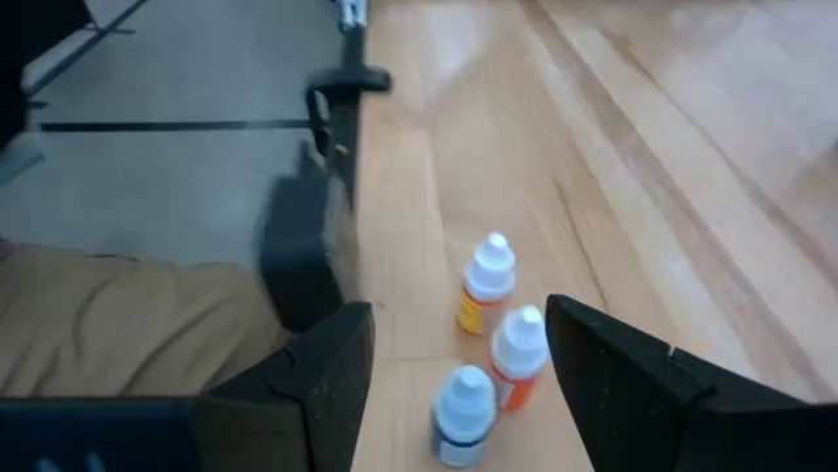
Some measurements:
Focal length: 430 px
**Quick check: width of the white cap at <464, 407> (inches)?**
Approximately 0.7 in.

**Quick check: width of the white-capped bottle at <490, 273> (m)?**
Something like 0.018 m.

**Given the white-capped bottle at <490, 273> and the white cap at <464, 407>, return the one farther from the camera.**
I think the white-capped bottle.

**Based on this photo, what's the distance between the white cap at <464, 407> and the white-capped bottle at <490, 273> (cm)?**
Estimated: 5.0 cm.

